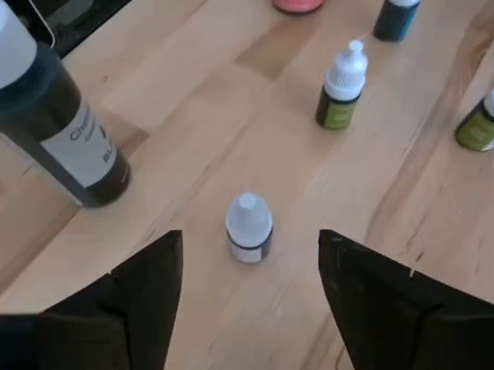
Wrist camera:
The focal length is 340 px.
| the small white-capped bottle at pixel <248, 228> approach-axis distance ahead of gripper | 1.0 centimetres. |
